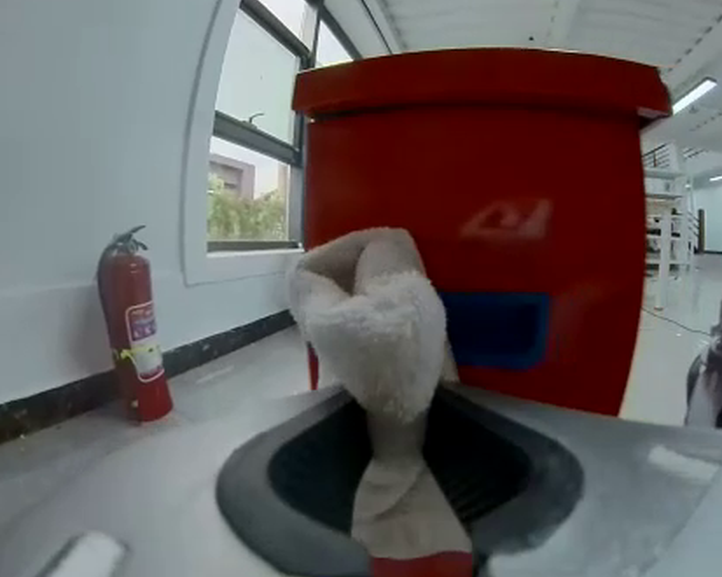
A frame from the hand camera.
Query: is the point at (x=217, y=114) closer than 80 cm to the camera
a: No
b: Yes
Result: a
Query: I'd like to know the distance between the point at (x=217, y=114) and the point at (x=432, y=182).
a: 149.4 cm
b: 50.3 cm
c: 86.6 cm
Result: a
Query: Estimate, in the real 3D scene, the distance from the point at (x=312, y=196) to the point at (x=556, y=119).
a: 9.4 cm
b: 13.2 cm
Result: b
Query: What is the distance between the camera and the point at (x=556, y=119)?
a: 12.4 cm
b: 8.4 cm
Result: b
